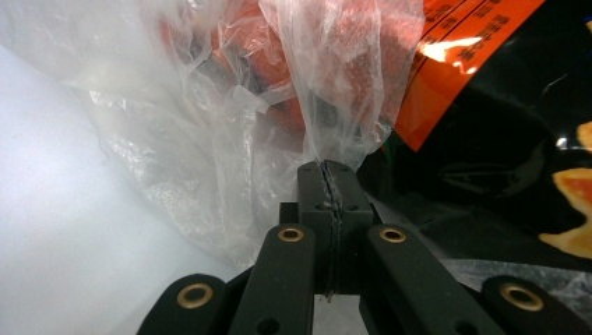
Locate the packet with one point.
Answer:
(489, 90)

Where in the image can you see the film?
(328, 105)

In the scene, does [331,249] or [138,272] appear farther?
[138,272]

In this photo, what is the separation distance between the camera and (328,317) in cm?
9.6

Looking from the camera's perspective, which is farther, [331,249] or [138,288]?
[138,288]

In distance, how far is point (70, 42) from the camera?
142 mm

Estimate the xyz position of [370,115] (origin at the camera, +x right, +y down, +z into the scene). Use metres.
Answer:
(0.022, -0.015, 0.088)

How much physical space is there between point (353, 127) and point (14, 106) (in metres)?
0.148

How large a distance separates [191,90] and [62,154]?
0.199 ft

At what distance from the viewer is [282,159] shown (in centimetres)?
11.3

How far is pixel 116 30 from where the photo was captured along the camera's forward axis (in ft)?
0.477

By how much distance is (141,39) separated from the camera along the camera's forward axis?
142mm

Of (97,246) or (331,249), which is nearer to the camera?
(331,249)

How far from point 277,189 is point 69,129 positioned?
3.83 inches

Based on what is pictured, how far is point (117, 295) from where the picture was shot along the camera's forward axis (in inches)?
4.19

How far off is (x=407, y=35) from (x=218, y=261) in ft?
0.297

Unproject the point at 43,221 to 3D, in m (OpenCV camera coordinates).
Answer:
(-0.096, 0.020, 0.114)

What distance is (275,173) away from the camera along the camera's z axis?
0.111 metres

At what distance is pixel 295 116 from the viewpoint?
10.1 centimetres
